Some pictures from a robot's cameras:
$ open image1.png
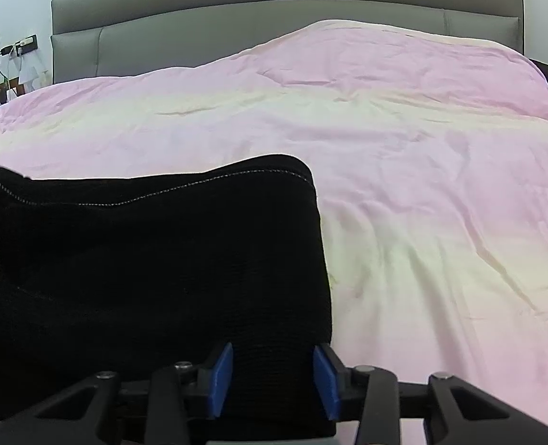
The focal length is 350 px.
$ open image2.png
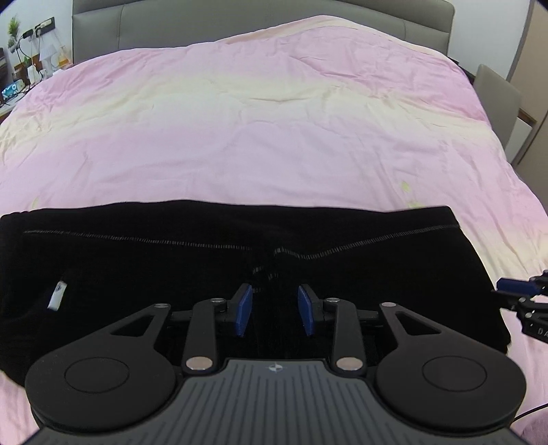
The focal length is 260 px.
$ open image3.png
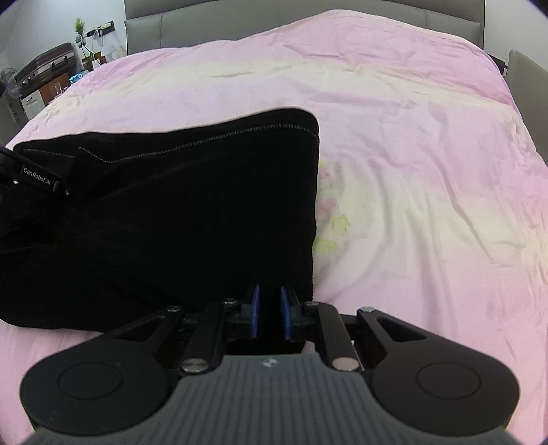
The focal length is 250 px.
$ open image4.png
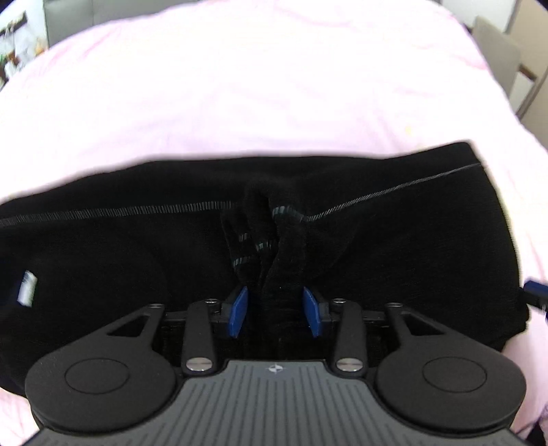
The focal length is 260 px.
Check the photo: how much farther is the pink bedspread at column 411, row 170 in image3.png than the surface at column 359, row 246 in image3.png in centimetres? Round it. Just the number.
6

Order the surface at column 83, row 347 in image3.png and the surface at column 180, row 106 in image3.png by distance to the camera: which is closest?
surface at column 83, row 347 in image3.png

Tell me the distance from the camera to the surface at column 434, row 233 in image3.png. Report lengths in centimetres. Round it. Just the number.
19

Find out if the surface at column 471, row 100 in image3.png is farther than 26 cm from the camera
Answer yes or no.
Yes.

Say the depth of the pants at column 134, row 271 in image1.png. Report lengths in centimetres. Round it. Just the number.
19

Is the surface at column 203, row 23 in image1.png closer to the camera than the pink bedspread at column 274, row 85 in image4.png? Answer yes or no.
No.

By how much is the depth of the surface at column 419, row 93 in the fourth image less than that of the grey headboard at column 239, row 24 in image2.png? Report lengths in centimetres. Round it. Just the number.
39

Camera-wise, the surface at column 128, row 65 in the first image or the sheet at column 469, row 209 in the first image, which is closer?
sheet at column 469, row 209 in the first image

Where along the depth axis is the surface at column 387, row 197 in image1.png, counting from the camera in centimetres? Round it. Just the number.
31

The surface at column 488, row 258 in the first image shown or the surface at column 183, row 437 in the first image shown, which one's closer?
surface at column 183, row 437 in the first image shown

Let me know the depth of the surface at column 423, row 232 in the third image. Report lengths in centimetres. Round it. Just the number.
19

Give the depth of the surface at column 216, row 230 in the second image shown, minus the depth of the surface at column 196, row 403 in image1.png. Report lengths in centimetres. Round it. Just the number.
16

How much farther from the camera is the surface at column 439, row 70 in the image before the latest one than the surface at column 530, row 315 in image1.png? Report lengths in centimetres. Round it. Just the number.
29

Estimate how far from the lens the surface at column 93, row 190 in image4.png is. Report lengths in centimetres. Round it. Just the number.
18

